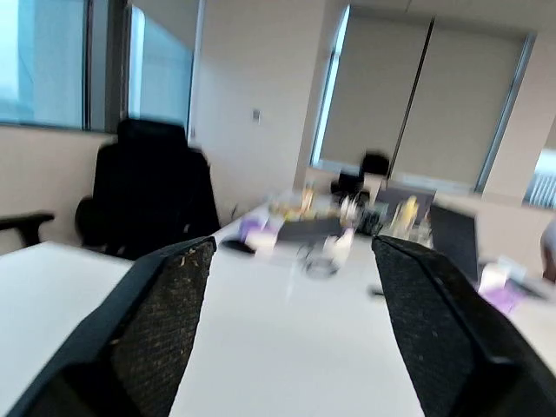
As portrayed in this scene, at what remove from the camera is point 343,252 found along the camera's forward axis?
0.875 metres

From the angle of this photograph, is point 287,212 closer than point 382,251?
No

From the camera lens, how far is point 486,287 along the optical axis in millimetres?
623

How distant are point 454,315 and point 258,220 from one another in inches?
29.50

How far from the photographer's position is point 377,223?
1.273 meters

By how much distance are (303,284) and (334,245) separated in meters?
0.335

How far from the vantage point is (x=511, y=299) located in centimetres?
60.5

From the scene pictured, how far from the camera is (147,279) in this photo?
63mm

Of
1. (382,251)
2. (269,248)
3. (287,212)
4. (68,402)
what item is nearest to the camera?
(68,402)

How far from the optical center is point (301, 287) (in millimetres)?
594

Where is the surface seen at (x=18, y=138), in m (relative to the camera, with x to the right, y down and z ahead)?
(-0.942, -0.306, 0.915)

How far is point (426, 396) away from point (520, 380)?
27 mm

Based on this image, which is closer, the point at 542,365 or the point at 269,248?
the point at 542,365

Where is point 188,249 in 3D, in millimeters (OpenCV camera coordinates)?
(-29, 7, 78)

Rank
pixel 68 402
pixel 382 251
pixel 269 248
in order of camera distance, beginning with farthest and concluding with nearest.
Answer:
pixel 269 248 > pixel 382 251 > pixel 68 402

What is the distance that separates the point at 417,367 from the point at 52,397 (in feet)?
0.252

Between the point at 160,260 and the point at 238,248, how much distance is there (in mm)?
640

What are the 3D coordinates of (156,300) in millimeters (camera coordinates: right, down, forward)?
(-30, 17, 62)

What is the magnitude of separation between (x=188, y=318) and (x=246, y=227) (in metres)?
0.702

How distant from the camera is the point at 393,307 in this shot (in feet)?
0.267

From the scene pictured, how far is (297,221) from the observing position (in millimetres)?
1046

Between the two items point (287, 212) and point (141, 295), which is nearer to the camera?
point (141, 295)

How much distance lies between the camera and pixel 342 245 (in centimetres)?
91.0
